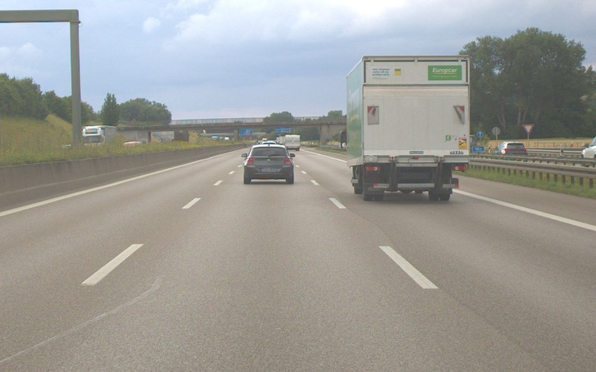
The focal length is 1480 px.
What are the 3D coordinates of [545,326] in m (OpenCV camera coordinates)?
(2.01, 1.14, 12.04)

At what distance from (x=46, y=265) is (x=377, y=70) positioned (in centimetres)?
1716

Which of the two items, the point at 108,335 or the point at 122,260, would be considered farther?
the point at 122,260

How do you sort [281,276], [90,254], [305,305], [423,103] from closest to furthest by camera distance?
1. [305,305]
2. [281,276]
3. [90,254]
4. [423,103]

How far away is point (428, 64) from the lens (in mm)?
33726

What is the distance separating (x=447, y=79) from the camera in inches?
1328

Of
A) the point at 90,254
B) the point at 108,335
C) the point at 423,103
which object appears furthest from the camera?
the point at 423,103

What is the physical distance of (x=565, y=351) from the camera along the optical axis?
10564 mm

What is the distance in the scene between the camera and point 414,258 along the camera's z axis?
61.3 feet

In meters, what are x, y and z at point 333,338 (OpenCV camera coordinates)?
(0.27, 1.15, 11.25)

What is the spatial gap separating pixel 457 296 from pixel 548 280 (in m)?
2.02

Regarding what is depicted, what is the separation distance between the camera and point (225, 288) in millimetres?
14981

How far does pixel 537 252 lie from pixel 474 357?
938 centimetres

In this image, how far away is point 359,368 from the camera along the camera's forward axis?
9.90m

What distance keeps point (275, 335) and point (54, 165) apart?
1193 inches

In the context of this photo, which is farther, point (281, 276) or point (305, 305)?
point (281, 276)

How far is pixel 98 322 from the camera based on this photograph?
476 inches

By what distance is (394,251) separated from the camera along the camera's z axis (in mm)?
19948

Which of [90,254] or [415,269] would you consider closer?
[415,269]

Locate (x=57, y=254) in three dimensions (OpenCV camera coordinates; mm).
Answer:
(-3106, 879, 19148)

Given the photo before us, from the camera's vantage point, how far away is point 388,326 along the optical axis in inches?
473

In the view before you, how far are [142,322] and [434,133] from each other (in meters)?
22.1

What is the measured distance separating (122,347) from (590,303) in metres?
4.94
